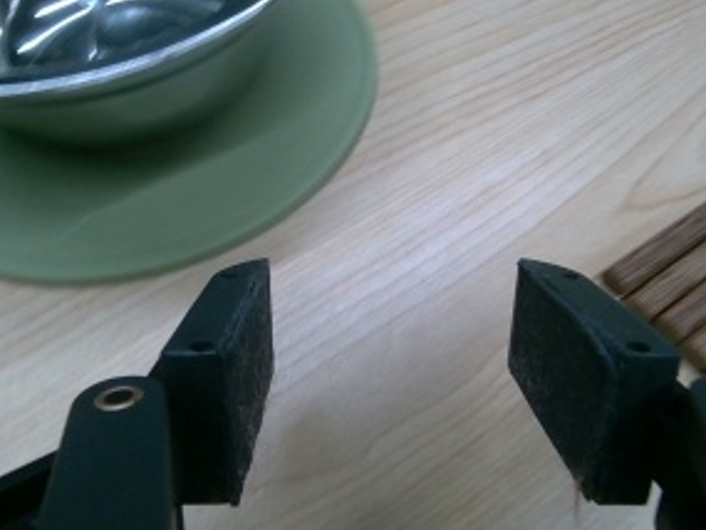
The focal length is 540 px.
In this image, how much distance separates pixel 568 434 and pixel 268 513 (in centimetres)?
6.5

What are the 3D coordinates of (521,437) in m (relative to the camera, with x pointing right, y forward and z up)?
(0.037, 0.118, -0.038)

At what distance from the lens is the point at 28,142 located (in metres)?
0.158

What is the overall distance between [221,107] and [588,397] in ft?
0.426

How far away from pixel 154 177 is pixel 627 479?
133 millimetres

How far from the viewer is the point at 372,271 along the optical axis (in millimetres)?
140

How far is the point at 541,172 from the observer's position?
15.6cm

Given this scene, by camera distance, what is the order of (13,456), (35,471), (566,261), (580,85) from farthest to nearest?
(580,85) → (566,261) → (13,456) → (35,471)

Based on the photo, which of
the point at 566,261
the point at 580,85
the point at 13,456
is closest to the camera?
the point at 13,456

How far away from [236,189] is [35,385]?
0.070 m

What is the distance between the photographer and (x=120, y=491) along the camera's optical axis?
2.00 inches

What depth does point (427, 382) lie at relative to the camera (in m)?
0.125

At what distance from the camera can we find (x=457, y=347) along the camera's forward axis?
12.9cm

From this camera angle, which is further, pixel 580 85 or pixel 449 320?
pixel 580 85

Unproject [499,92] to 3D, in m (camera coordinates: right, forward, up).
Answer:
(0.046, 0.172, 0.055)

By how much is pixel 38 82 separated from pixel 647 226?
148 millimetres

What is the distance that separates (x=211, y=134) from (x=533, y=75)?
10.4 cm

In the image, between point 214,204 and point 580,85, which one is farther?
point 580,85

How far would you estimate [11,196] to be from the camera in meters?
0.149

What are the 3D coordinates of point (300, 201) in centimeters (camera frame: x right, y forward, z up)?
(-1.4, 15.0, 1.7)

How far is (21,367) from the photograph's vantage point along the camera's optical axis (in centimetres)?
12.8

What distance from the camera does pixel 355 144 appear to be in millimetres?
162

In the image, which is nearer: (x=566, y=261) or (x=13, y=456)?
(x=13, y=456)
